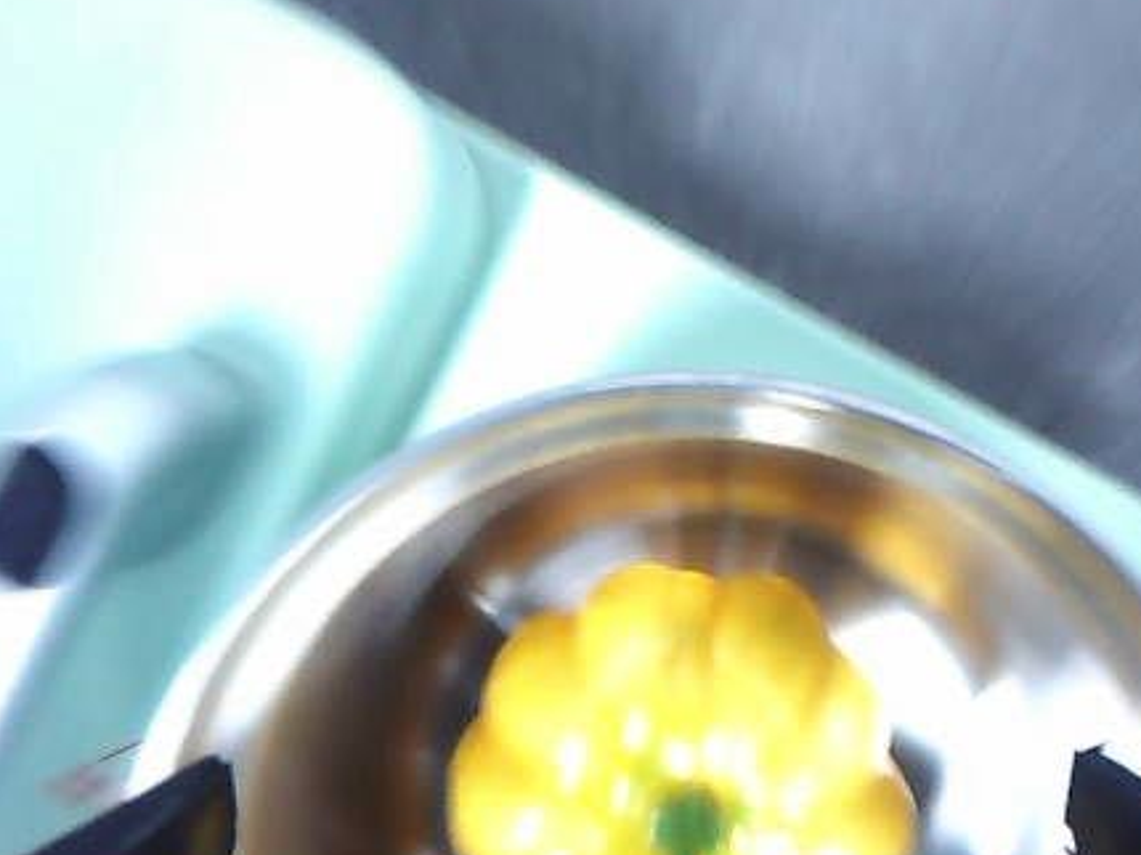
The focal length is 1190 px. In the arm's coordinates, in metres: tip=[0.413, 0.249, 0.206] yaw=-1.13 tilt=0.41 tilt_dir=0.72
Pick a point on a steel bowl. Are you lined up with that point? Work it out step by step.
Steel bowl: pixel (1009, 630)
Going straight down, the gripper lands at: (701, 706)
Error right in the image ≈ 0.045 m
Error up in the image ≈ 0.014 m
Image right, in the arm's axes = (cos(yaw), sin(yaw)) = (cos(-1.13), sin(-1.13)) = (0.427, -0.904)
Image up, in the arm's axes = (-sin(yaw), cos(yaw)) = (0.904, 0.427)
Move = error right · image right + error up · image up = 0.045 · (0.427, -0.904) + 0.014 · (0.904, 0.427) = (0.032, -0.035) m
Target = tip + move = (0.413, 0.249) + (0.032, -0.035) = (0.445, 0.214) m
Distance to move = √(0.032² + (-0.035)²) = 0.047 m
Lined up (within 0.02 m)? 0.047 ≥ 0.02, so no
